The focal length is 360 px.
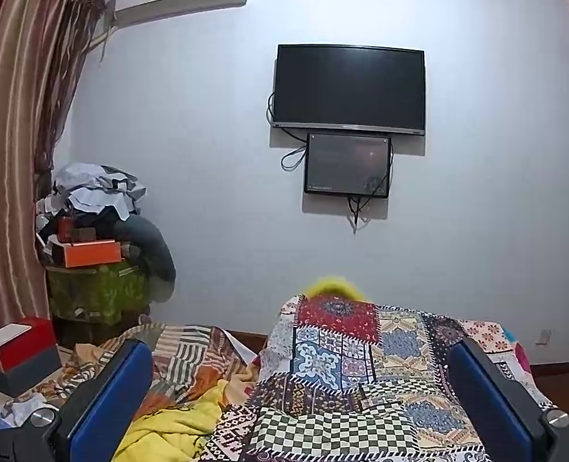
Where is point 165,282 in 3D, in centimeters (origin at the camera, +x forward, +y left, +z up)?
(190.2, 66.7, -28.3)

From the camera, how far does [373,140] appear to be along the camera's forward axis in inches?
61.99

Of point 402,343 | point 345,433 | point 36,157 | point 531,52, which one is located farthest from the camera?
point 36,157

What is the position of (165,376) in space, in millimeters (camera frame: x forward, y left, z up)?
(1016, 381, -459)

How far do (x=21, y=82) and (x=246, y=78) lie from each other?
1270 mm

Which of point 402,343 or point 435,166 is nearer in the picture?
point 402,343

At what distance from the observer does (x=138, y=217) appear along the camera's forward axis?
167.2cm

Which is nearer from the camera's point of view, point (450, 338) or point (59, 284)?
point (450, 338)

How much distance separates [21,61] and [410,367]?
2254 millimetres

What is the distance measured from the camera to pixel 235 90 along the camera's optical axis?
174.1 cm

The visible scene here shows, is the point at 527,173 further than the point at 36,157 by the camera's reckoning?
No

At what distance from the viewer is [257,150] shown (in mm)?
1748

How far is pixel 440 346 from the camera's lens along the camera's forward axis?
886 millimetres

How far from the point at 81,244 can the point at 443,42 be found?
79.69 inches

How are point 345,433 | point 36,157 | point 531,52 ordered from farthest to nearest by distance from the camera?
point 36,157 > point 531,52 > point 345,433

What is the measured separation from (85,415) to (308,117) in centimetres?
166.5

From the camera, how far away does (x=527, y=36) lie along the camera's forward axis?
1.423 meters

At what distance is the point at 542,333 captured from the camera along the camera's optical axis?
1.569 m

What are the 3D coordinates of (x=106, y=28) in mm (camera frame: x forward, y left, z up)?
(1840, 1180, 1331)

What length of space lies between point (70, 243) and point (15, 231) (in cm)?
35.3

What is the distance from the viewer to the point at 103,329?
58.93 inches

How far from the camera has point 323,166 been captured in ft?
5.346

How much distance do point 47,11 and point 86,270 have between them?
5.262 ft
